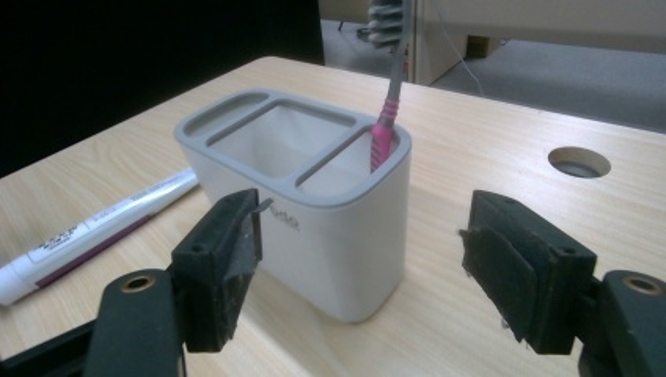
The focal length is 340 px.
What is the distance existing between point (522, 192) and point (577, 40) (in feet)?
4.319

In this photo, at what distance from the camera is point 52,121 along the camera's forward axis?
0.846 m

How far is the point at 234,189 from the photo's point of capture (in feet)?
0.652

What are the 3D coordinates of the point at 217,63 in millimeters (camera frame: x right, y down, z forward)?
(-395, -430, 1173)

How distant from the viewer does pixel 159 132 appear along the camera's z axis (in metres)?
0.462

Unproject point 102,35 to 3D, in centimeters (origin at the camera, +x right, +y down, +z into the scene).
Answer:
(-59.2, -39.5, 87.3)

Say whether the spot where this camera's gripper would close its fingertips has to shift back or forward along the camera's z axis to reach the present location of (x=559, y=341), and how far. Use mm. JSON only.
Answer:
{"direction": "back", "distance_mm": 43}

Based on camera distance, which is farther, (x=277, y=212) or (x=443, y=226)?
(x=443, y=226)

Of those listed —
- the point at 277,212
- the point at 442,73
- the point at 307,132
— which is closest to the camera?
the point at 277,212

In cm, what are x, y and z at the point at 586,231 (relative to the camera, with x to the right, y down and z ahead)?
(19.4, 3.3, 25.9)

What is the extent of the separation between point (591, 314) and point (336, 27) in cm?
281.4

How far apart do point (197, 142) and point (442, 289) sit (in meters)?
0.189

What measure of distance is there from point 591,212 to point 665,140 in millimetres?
142

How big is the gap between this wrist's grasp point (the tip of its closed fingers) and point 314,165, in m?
0.070

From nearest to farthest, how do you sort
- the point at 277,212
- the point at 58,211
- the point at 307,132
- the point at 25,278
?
the point at 277,212 → the point at 307,132 → the point at 25,278 → the point at 58,211

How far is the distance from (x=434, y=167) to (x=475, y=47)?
78.63 inches

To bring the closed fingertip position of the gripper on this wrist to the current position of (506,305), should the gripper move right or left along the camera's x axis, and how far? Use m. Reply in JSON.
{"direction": "right", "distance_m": 0.032}

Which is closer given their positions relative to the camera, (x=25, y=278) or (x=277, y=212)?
(x=277, y=212)

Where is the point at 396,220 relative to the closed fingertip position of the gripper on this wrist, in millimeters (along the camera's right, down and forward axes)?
(28, 12, 82)

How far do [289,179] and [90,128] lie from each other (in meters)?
0.995

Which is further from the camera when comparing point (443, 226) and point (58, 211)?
point (58, 211)

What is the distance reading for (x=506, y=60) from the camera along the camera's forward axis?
6.495 ft

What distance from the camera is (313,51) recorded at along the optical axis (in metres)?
1.619

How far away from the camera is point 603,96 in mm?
1574

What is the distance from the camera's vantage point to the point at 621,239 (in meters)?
0.250

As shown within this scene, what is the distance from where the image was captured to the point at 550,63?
1892 millimetres

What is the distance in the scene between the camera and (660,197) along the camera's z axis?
0.902 feet
